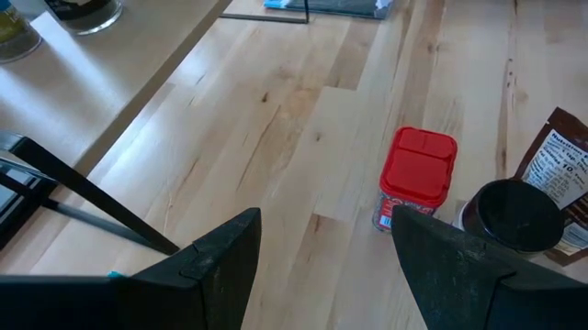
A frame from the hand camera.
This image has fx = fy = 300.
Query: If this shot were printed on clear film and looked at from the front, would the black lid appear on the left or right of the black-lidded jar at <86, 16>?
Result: right
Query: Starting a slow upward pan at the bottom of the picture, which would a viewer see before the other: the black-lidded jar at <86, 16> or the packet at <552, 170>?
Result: the packet
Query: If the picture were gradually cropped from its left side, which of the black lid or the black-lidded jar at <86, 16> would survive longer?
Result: the black lid
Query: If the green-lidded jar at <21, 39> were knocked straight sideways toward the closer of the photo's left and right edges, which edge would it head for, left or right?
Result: left
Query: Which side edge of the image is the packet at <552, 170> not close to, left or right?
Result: left
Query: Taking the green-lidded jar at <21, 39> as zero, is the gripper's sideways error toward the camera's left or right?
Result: right
